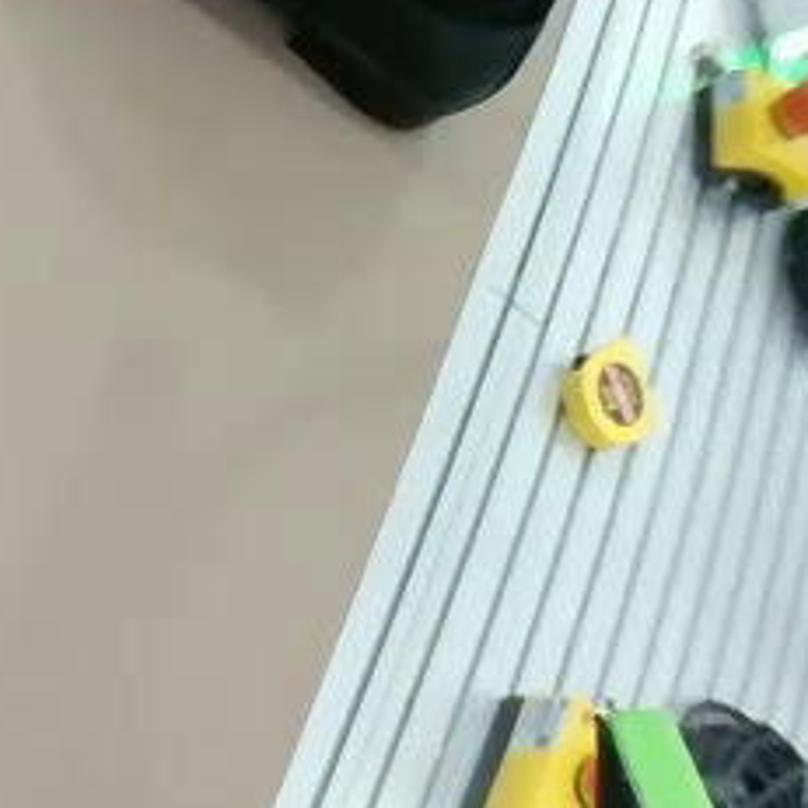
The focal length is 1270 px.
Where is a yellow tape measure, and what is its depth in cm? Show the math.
Location: (610, 393)
Endpoints: (583, 354), (628, 445)
Apparent span = √((628 - 583)² + (445 - 354)²) = 102 px
True span ≈ 6.0 cm
Depth = focal length × true span / apparent span = 1270 × 6.0 / 102 = 74.7 cm
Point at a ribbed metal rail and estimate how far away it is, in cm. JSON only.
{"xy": [508, 571], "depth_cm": 69.5}
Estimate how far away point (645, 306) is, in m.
0.795
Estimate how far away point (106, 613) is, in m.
0.424
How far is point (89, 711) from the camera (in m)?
0.414
